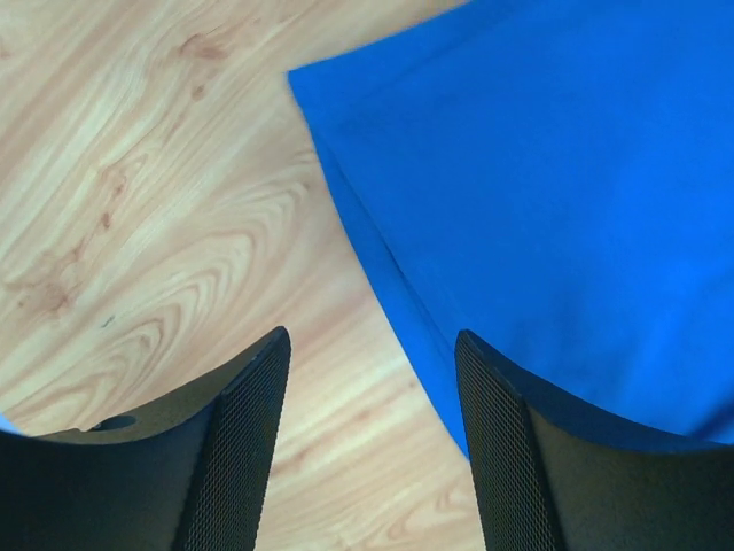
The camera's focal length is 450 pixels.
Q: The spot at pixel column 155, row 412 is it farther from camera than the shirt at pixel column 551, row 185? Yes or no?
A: No
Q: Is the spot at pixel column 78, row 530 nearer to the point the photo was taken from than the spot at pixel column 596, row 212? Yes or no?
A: Yes
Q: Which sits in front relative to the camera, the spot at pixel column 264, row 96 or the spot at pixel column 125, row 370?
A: The spot at pixel column 264, row 96 is the nearer one.
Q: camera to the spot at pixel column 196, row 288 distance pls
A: Approximately 10.4 inches.
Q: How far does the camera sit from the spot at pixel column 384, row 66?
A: It's 8.3 inches away.
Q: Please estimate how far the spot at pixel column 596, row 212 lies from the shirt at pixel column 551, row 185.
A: Around 1.0 inches, point to point.
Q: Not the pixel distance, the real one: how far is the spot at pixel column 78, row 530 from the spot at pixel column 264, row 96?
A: 8.5 inches or so.
